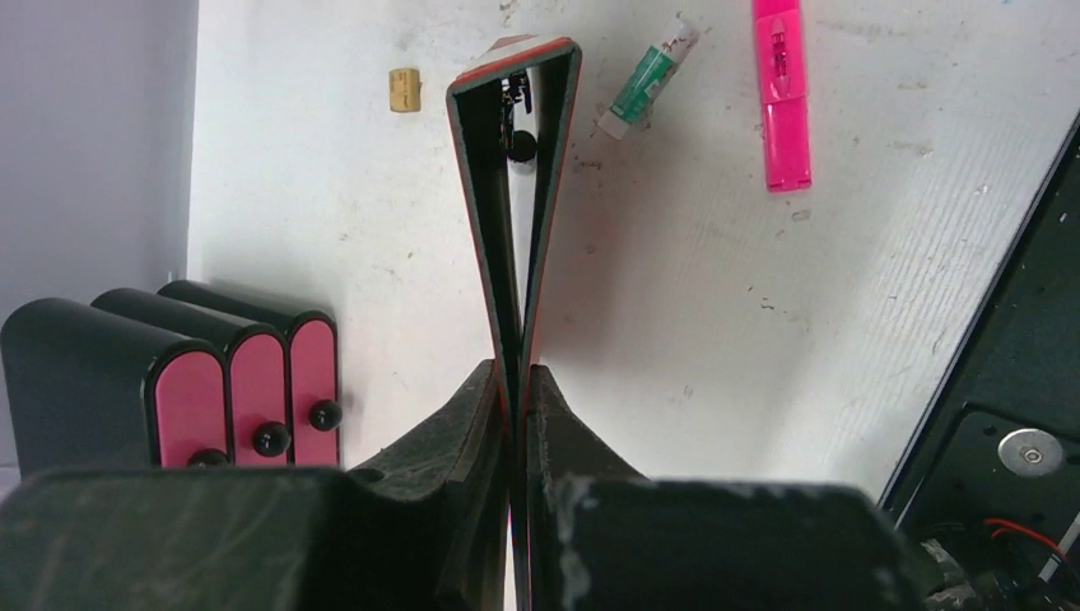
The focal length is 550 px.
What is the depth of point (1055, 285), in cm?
30.1
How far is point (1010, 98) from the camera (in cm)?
29.6
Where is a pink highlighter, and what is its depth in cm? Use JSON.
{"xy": [785, 155], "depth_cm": 34.2}
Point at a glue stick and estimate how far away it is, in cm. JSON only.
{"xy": [661, 60], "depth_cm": 35.4}
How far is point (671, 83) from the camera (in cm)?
36.9
